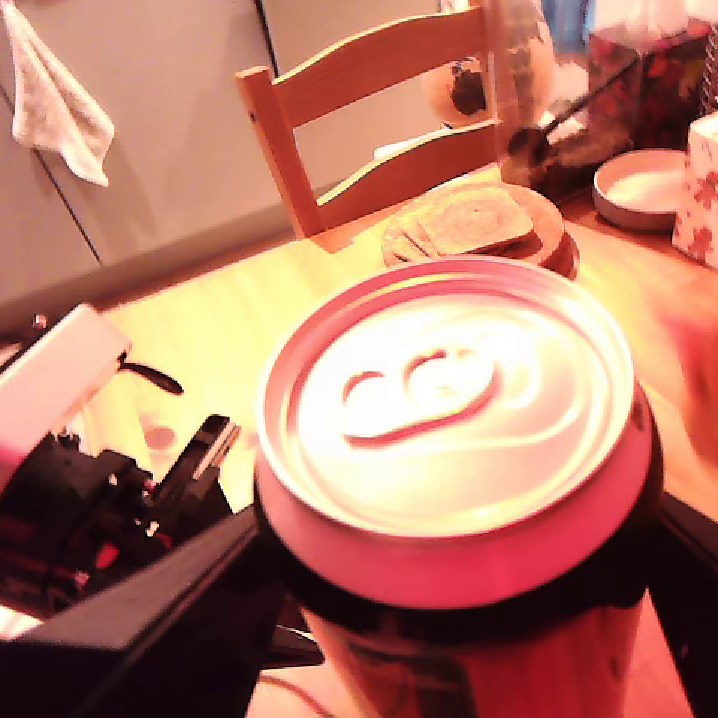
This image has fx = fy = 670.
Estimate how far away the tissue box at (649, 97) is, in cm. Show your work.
Real size ≈ 11.3 cm
Endpoints: (649, 39), (649, 147)
Apparent size = 147 − 39 = 108 px
Depth = focal length × real size ÷ apparent size = 670 × 11.3 ÷ 108 = 70.1 cm
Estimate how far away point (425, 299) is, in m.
0.116
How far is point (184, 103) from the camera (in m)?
1.663
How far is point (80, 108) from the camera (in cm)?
154.8
